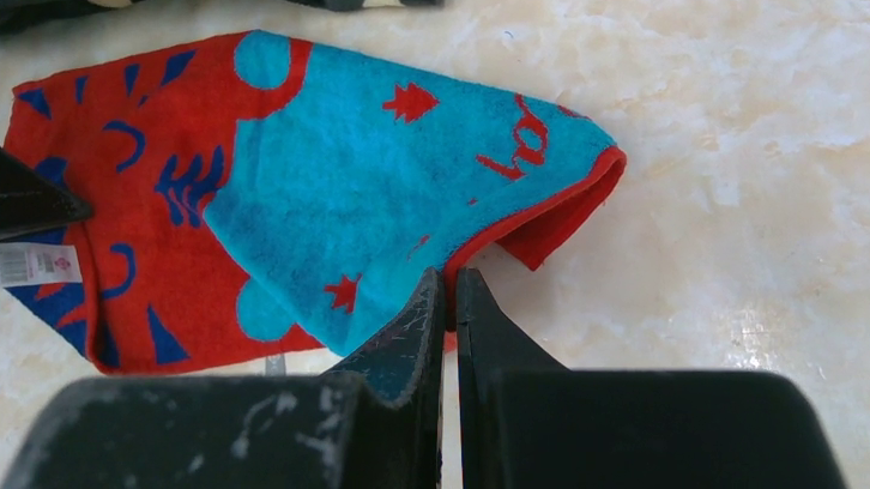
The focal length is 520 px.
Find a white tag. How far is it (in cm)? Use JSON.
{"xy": [20, 263], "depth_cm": 33.3}
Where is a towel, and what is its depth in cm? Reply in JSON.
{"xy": [292, 169], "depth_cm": 32.4}
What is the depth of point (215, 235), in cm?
33.3
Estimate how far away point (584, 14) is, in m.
0.300
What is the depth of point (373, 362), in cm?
8.0
